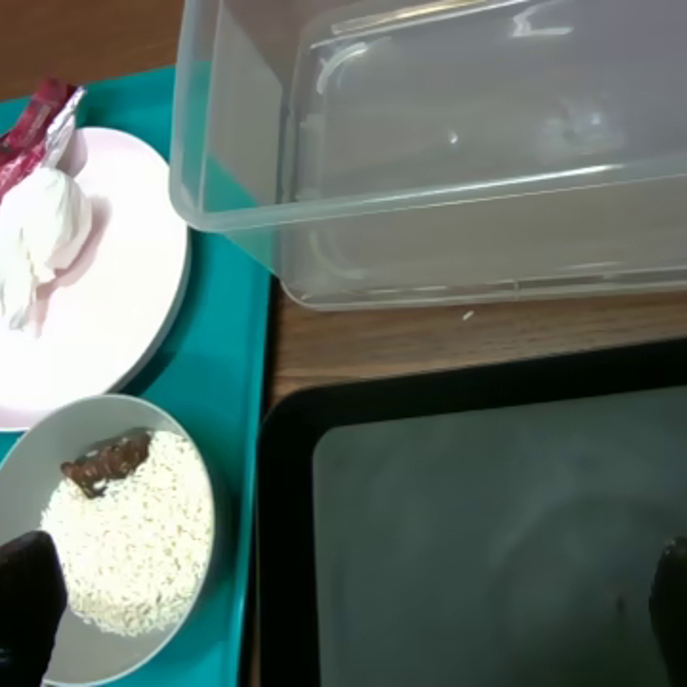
> Which direction, right or left, do you sweep the crumpled tissue to get it farther from the gripper, as the camera sees it?
left
> Seen through the back of a slide of this image, which side holds the crumpled tissue, right or left?
right
